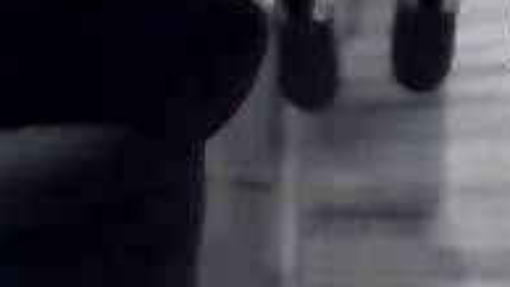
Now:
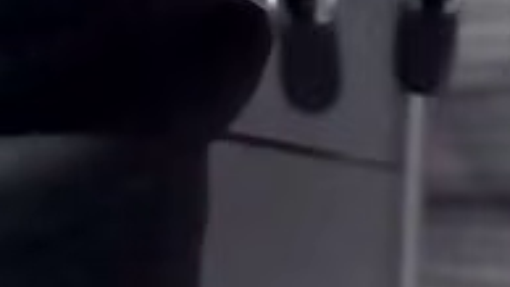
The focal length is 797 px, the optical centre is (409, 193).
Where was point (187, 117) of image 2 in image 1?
on the gripper
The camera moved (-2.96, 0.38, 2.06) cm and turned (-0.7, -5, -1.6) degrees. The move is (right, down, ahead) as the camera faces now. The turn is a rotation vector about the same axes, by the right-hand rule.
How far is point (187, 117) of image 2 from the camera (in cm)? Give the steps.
Match in image 1: it moves with the camera, so can't triangulate
Depth ≈ 6.3 cm
